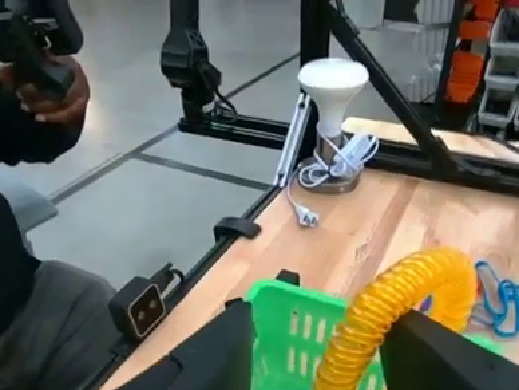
gripper-frame offset to the yellow-orange coil, in metres? -> 0.025 to the right; 0.017 up; 0.010 back
